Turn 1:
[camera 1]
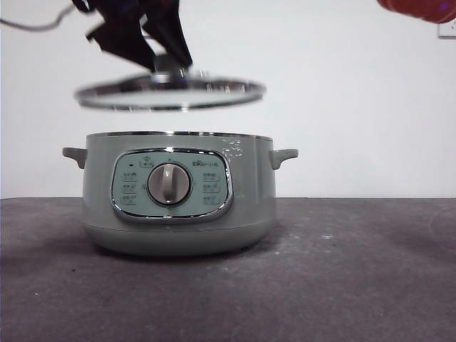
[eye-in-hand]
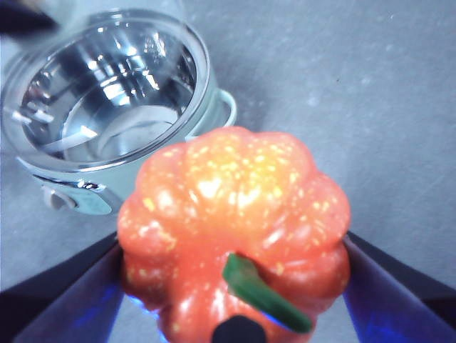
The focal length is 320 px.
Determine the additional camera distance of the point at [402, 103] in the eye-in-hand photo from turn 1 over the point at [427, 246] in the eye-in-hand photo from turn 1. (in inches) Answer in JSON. {"estimate_in": 3.8}
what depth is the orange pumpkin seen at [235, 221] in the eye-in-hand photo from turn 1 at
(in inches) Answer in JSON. {"estimate_in": 3.5}
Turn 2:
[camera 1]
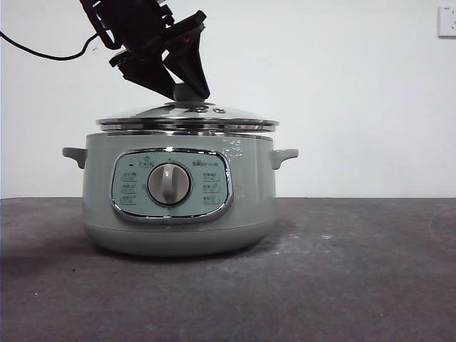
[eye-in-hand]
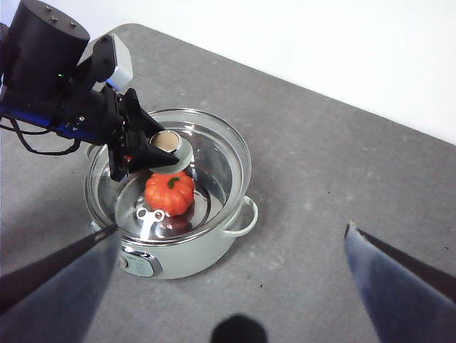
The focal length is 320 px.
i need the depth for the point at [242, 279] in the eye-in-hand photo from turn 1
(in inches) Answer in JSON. {"estimate_in": 3.0}
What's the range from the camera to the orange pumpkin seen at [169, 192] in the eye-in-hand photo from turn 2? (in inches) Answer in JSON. {"estimate_in": 19.8}
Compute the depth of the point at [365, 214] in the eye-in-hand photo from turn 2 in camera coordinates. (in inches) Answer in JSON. {"estimate_in": 24.2}
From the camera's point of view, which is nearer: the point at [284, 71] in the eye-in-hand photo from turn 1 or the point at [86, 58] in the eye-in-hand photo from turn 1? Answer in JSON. {"estimate": "point at [86, 58] in the eye-in-hand photo from turn 1"}
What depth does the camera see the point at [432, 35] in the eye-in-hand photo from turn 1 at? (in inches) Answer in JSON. {"estimate_in": 20.7}
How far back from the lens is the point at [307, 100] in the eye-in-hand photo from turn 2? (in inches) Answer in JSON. {"estimate_in": 32.2}
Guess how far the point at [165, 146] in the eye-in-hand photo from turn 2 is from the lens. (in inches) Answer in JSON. {"estimate_in": 17.5}
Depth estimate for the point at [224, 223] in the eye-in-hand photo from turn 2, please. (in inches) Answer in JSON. {"estimate_in": 17.8}
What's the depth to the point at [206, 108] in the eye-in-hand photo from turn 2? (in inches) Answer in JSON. {"estimate_in": 30.8}
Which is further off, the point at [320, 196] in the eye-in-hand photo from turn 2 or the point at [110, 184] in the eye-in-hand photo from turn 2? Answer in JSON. {"estimate": "point at [320, 196] in the eye-in-hand photo from turn 2"}
